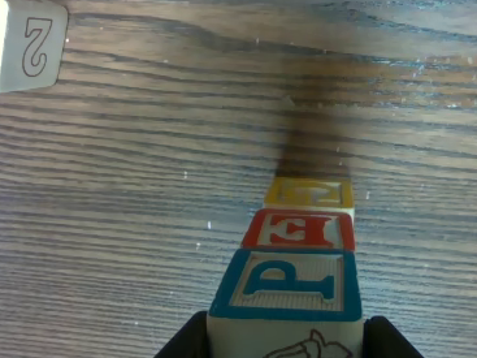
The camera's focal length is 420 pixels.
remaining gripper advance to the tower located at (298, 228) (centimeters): 3
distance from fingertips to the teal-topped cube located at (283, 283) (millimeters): 14
